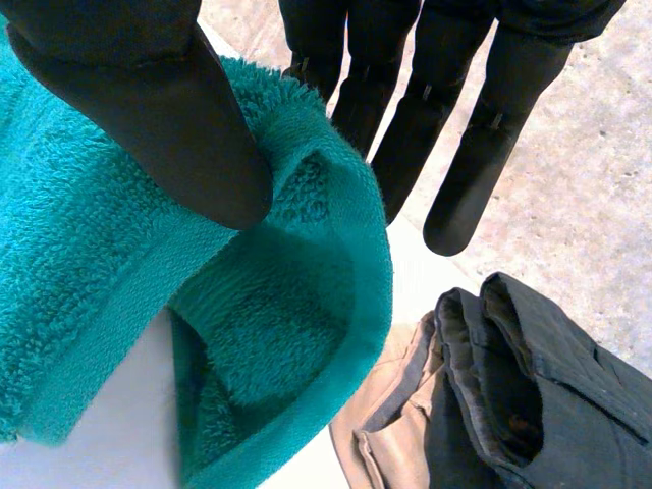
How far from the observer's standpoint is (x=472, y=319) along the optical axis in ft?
0.91

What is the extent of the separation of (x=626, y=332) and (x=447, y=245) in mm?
535

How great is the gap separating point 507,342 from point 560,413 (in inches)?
3.73

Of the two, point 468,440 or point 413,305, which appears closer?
point 468,440

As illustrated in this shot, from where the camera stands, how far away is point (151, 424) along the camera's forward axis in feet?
0.57

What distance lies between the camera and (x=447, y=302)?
326 millimetres

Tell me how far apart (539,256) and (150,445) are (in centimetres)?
53.2

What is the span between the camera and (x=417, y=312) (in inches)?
15.70

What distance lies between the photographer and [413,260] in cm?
50.4

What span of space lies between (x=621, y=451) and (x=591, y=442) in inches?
0.58

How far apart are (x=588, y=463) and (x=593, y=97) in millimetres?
460

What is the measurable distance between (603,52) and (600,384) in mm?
425

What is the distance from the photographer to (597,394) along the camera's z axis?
181 millimetres

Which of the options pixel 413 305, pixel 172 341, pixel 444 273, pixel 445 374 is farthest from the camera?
pixel 444 273

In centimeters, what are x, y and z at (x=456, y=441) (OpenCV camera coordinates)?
(7.3, 10.9, 21.6)

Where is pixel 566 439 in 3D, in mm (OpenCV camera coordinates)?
(99, 80, 161)

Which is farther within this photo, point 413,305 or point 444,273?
point 444,273

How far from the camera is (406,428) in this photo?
219mm

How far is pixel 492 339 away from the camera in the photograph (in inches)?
10.18

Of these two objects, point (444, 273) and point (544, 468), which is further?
point (444, 273)

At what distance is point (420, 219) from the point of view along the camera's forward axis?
0.59 metres

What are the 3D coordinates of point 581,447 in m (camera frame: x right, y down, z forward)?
(0.105, 0.084, 0.161)

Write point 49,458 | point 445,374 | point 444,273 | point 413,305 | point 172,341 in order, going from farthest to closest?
1. point 444,273
2. point 413,305
3. point 445,374
4. point 172,341
5. point 49,458
